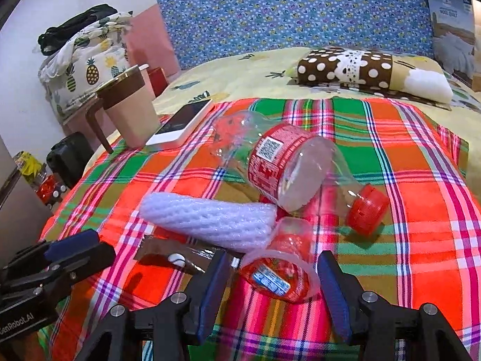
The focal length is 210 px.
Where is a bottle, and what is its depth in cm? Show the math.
Pixel: (288, 162)
Edge pixels: (282, 208), (313, 133)
Apparent span = sqrt((313 - 282)**2 + (208 - 133)**2) = 81 px
Real span ~ 5.5 cm
Distance = focal length * real span / apparent span = 210 * 5.5 / 81 = 14.3 cm
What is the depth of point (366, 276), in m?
0.121
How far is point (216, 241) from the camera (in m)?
0.137
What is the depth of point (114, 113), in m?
0.254
